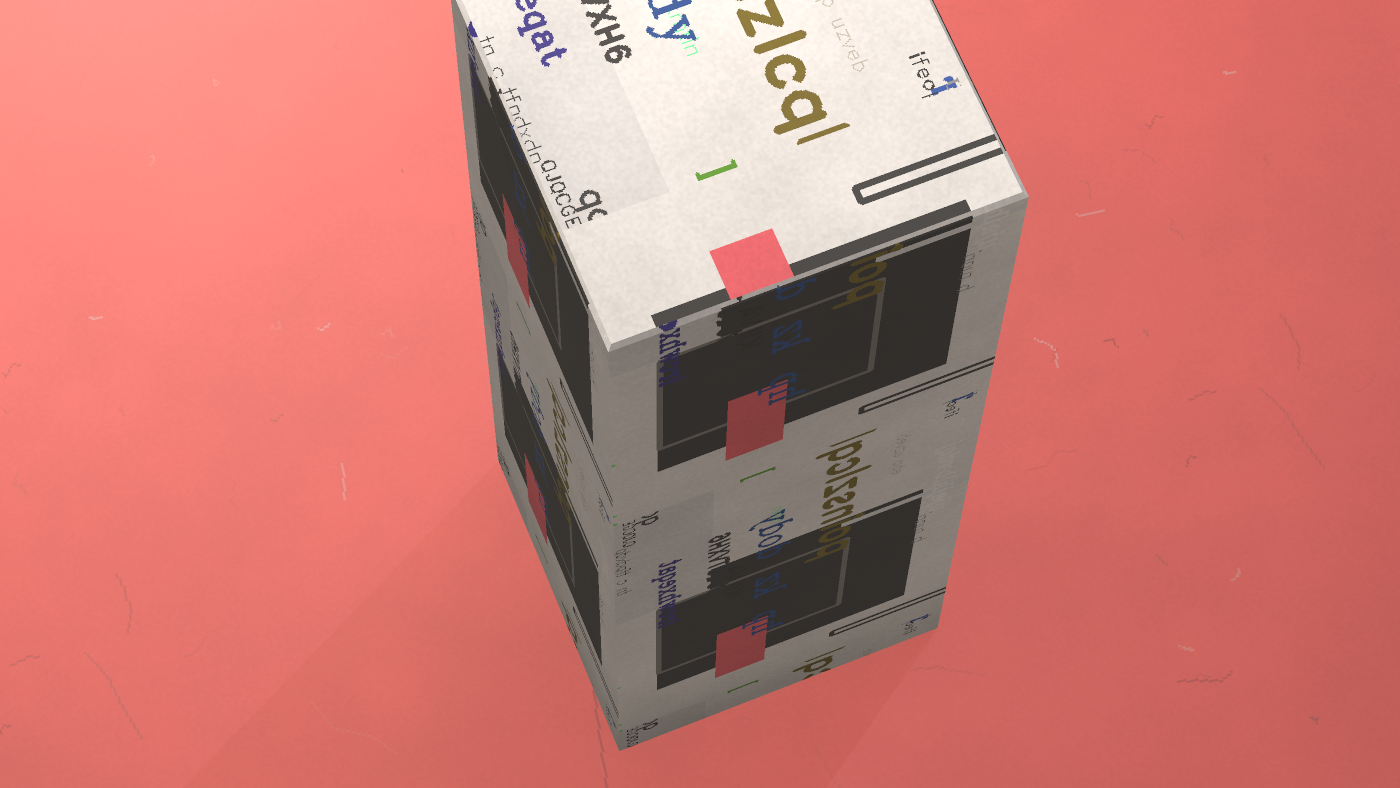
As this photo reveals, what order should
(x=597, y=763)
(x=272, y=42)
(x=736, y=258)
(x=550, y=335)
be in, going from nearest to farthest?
1. (x=736, y=258)
2. (x=550, y=335)
3. (x=597, y=763)
4. (x=272, y=42)

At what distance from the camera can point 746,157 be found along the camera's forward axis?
1.913 feet

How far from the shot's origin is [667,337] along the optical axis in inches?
22.65

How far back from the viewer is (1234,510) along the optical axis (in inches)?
30.72

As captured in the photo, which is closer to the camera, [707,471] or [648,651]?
[707,471]

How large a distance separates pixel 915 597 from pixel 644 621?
0.074 meters

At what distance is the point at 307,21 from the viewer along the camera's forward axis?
821 millimetres

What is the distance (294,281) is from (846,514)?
16.6 centimetres

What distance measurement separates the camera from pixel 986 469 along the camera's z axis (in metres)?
0.783

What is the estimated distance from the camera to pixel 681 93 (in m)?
0.587

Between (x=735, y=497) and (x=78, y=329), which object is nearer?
(x=735, y=497)

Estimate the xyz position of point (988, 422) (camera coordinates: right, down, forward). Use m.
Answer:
(0.060, 0.006, 0.787)

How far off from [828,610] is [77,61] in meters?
0.213

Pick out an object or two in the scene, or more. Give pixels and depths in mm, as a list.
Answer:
- box [734,325]: 582 mm

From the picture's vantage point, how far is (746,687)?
754 mm

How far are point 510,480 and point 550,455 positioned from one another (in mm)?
83

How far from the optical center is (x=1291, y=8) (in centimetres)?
82.5

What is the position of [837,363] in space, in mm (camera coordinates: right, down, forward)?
(22, -5, 613)
